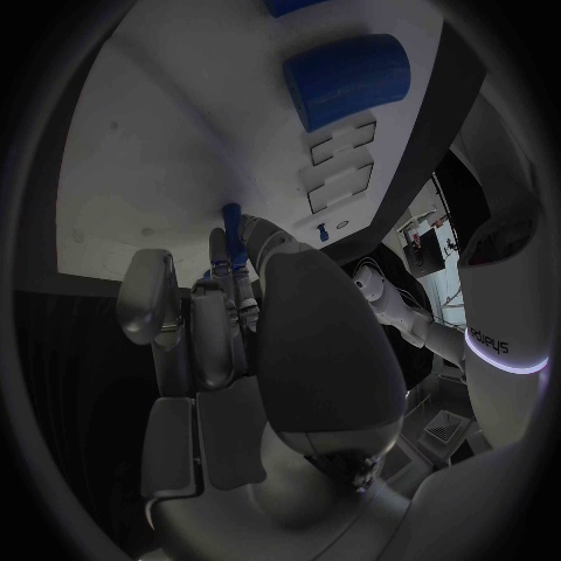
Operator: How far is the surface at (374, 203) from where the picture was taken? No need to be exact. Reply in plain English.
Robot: The distance from the camera to the surface at (374, 203) is 23 cm.
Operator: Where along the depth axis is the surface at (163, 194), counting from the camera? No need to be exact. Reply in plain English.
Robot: The surface at (163, 194) appears at a camera distance of 8 cm.
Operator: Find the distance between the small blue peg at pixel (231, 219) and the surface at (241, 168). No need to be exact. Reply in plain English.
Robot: The segment joining the small blue peg at pixel (231, 219) and the surface at (241, 168) has a length of 3 cm.
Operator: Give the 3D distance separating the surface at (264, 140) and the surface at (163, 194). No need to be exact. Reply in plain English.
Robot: Taking depth into account, the surface at (264, 140) and the surface at (163, 194) are 8 cm apart.
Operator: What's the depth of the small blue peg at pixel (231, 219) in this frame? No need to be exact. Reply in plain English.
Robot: In camera coordinates, the small blue peg at pixel (231, 219) has a depth of 12 cm.
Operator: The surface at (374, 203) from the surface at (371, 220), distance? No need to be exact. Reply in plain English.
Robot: The direct distance between the surface at (374, 203) and the surface at (371, 220) works out to 8 cm.
